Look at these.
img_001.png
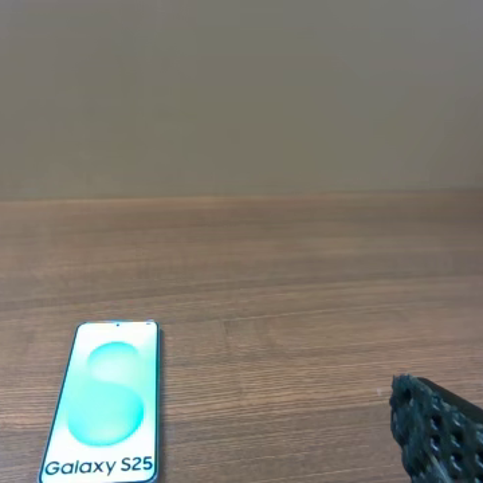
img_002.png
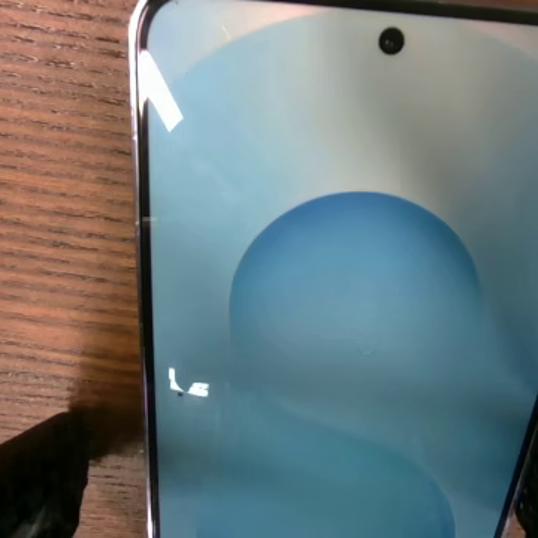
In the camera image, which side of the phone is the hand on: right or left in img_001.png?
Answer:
Right
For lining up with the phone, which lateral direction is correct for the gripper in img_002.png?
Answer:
Right
